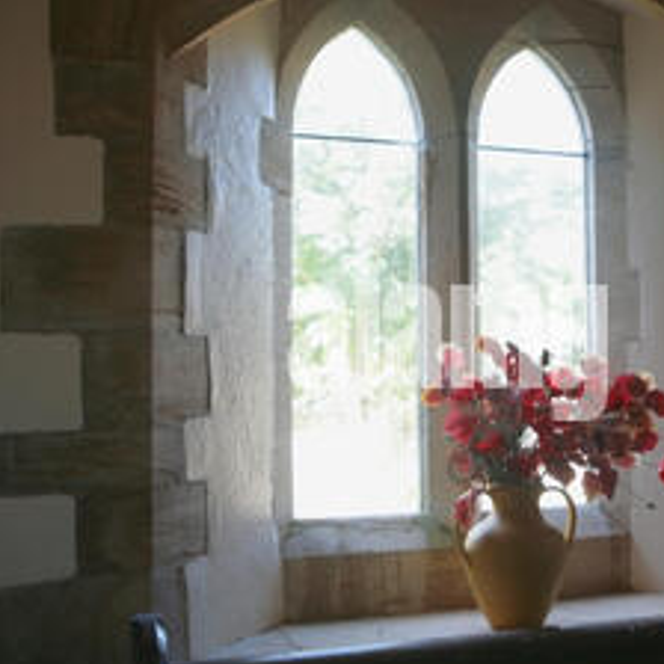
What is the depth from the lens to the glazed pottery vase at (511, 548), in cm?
224.4
